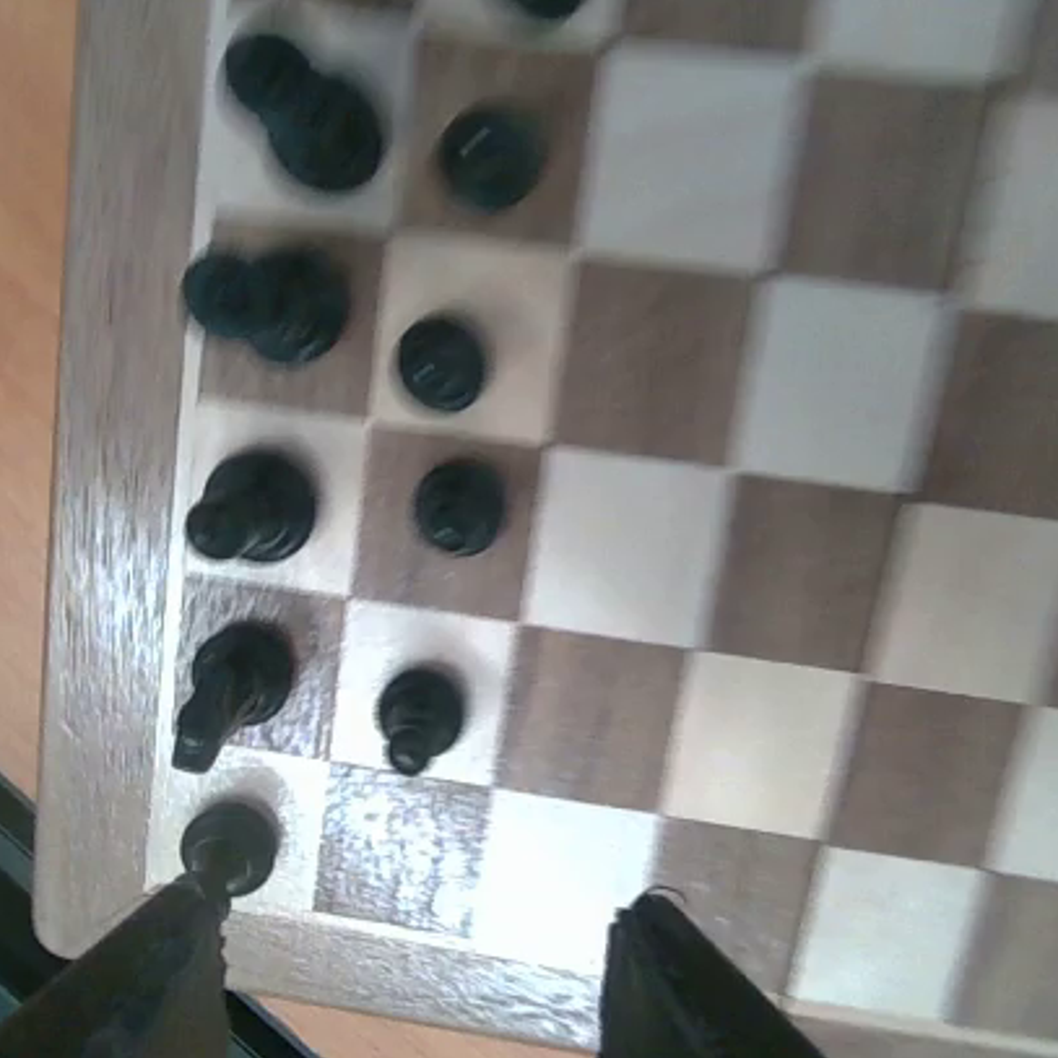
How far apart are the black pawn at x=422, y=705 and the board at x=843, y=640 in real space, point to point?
about 7.1 centimetres
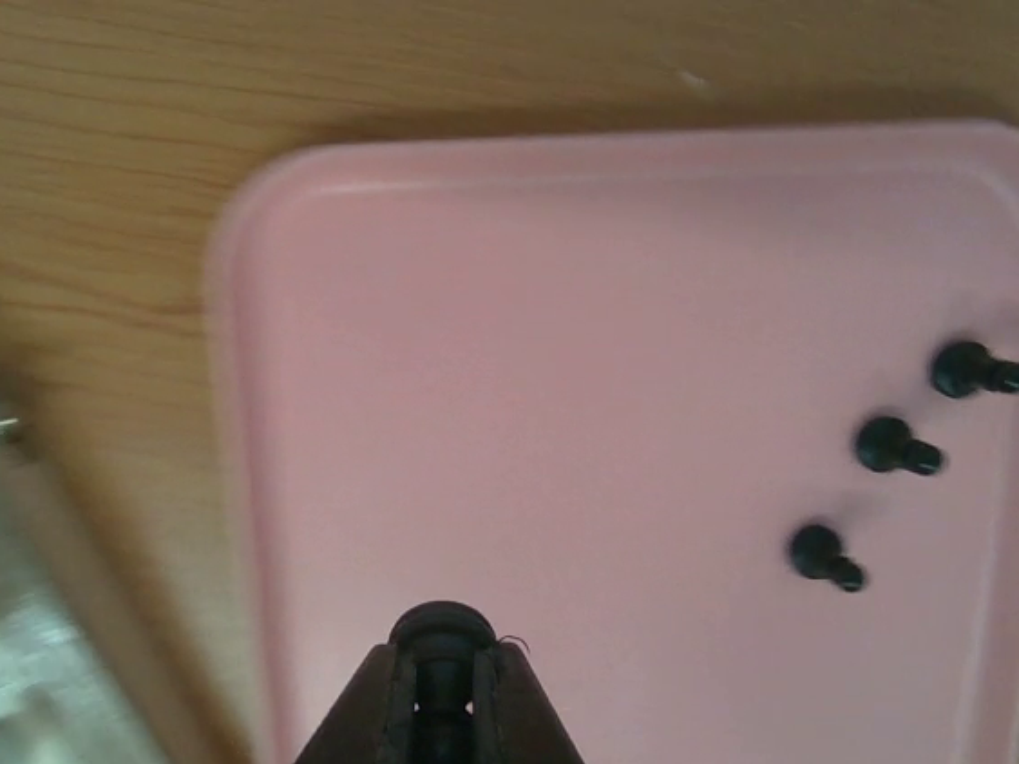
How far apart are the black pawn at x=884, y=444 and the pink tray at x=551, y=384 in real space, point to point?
about 9.2 centimetres
